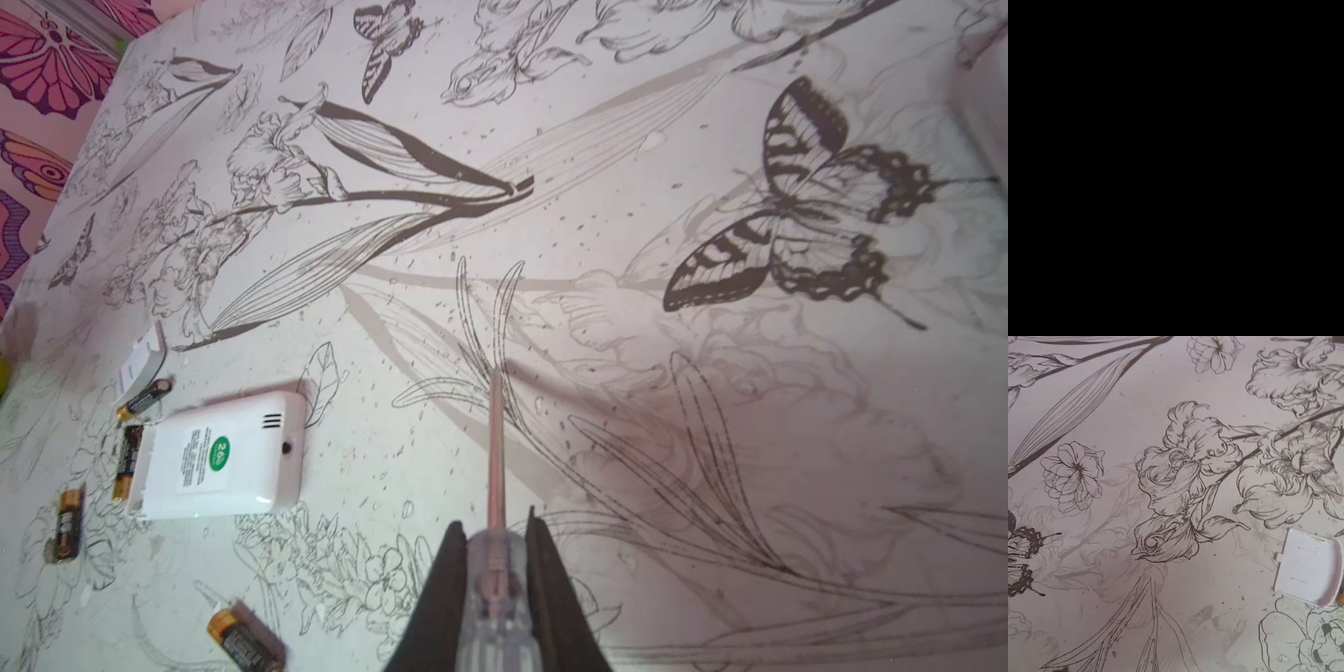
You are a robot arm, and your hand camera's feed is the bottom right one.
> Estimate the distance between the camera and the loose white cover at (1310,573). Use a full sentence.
The distance between the lens and the loose white cover at (1310,573) is 8.9 inches.
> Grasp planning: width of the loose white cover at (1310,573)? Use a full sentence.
A gripper closing on the loose white cover at (1310,573) needs an opening of about 1.9 inches.
